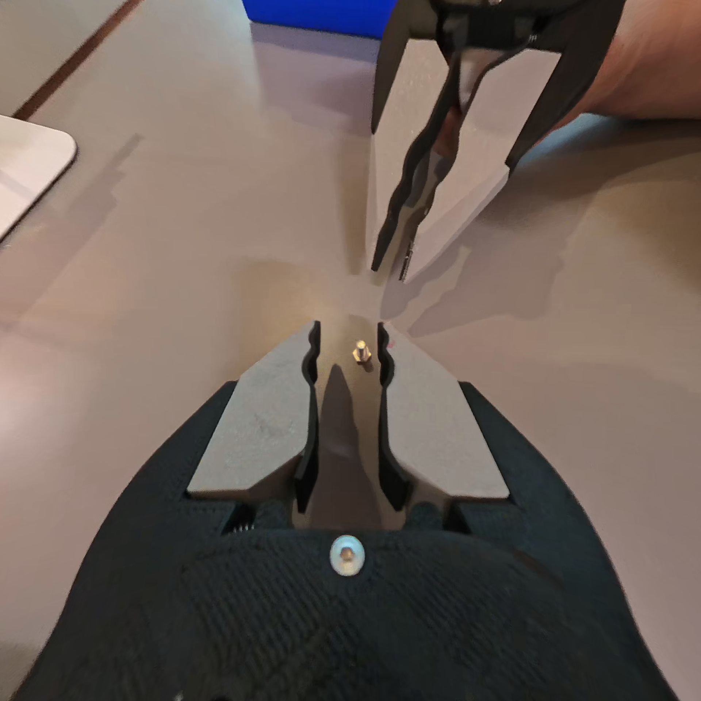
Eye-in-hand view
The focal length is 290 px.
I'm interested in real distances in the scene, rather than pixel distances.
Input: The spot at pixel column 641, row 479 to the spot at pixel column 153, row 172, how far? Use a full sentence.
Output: The distance from the spot at pixel column 641, row 479 to the spot at pixel column 153, row 172 is 15.2 inches.
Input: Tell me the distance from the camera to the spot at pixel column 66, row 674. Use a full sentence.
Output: The camera sees the spot at pixel column 66, row 674 at a depth of 1.6 inches.
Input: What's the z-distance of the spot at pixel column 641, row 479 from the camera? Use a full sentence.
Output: From the viewpoint of this photo, the spot at pixel column 641, row 479 is 5.9 inches away.
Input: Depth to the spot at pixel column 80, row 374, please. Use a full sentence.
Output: The spot at pixel column 80, row 374 has a depth from the camera of 7.3 inches.
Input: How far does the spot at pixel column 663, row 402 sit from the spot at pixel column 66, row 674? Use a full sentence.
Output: The distance separating the spot at pixel column 66, row 674 and the spot at pixel column 663, row 402 is roughly 9.7 inches.
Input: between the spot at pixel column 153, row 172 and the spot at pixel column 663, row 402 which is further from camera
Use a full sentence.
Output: Of the spot at pixel column 153, row 172 and the spot at pixel column 663, row 402, the camera is farther from the spot at pixel column 153, row 172.
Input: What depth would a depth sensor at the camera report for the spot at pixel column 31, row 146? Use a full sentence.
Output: The spot at pixel column 31, row 146 sits 10.0 inches from the camera.
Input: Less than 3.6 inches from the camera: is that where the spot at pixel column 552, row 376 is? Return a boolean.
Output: false
